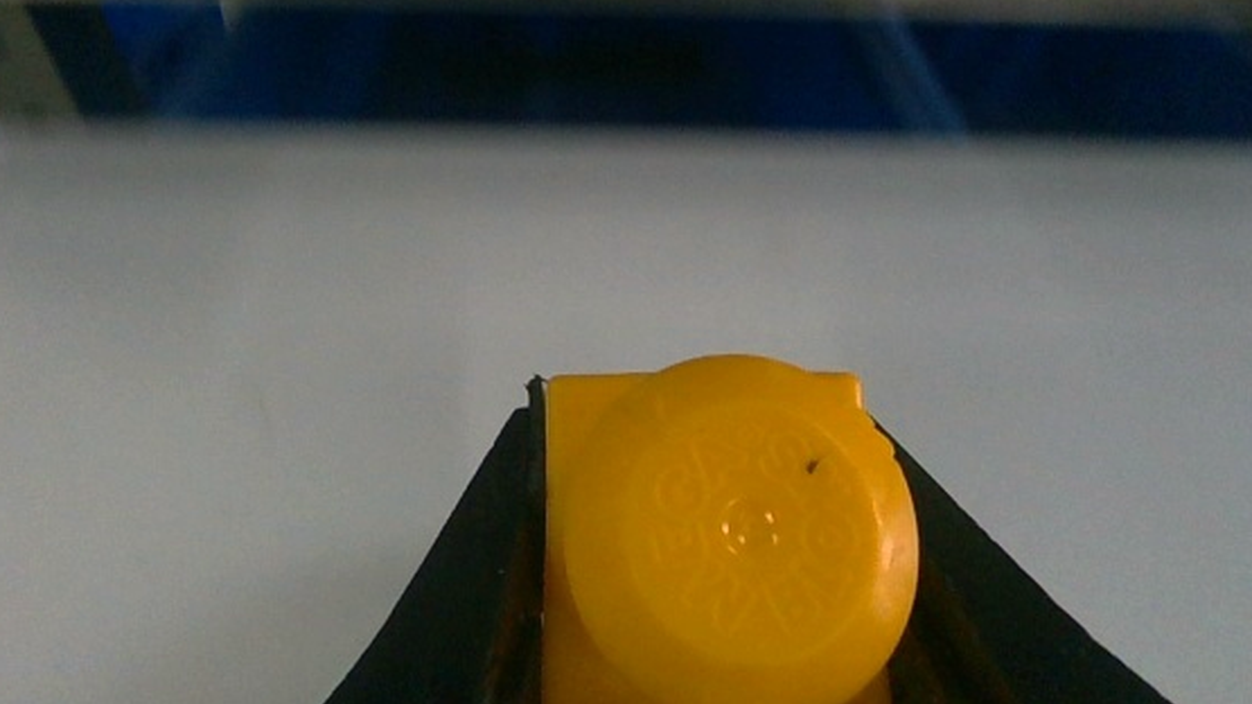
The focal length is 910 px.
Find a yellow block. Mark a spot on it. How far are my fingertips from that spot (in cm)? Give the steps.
Where the fingertips would meet: at (684, 449), depth ≈ 10.0 cm
Yellow block: at (732, 560), depth ≈ 6.6 cm
Ahead = object depth - fingertip depth = 6.6 - 10.0 = -3.4 cm
Right of the fingertips ≈ 0.0 cm
Down from the fingertips ≈ 0.1 cm
Total distance = √(ahead² + right² + down²) = √((-3.4)² + 0.0² + 0.1²) = 3.4 cm
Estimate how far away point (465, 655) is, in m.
0.064
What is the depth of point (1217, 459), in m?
0.255
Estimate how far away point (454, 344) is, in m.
0.273
